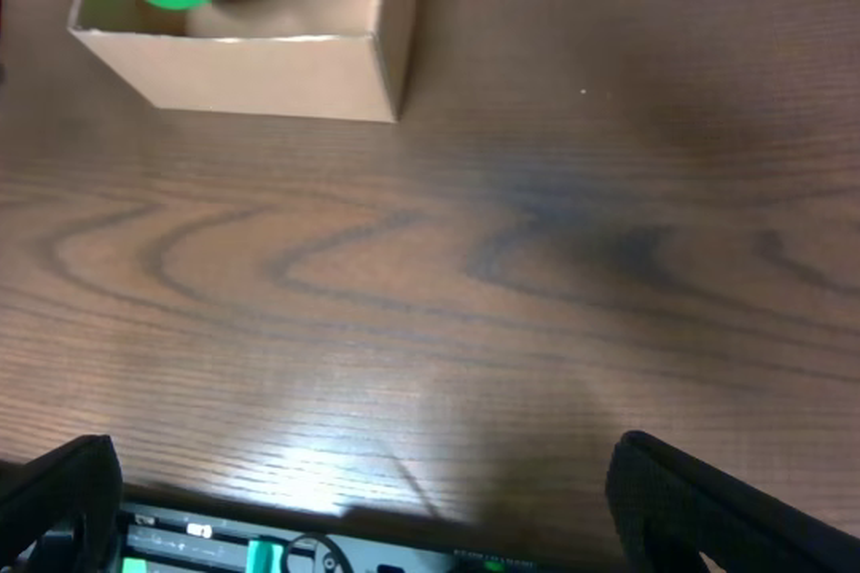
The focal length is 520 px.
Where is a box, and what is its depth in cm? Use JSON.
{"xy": [242, 56], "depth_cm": 30.2}
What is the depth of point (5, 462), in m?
0.375
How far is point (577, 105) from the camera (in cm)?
33.7
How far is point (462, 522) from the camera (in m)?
0.307
